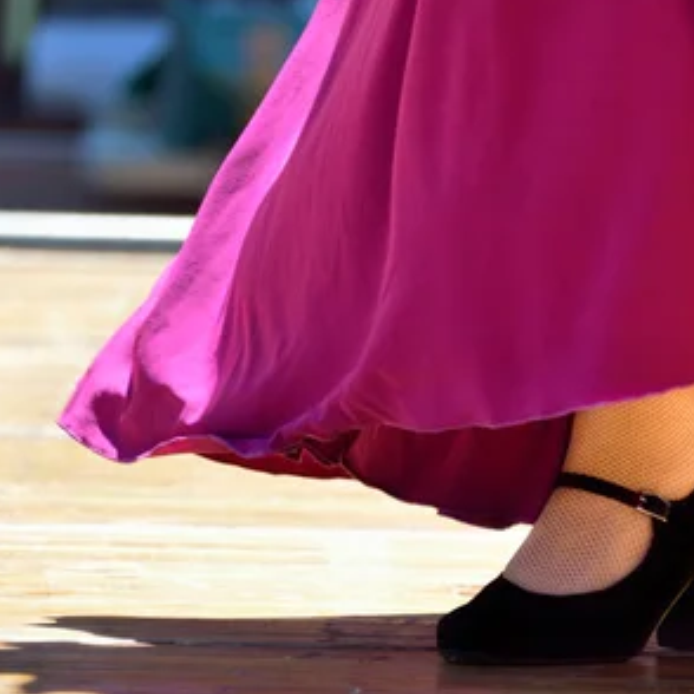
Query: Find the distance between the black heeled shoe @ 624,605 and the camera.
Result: around 2.87 m
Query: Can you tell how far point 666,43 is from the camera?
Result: around 2.80 m
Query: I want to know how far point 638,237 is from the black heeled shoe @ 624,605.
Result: around 0.25 m
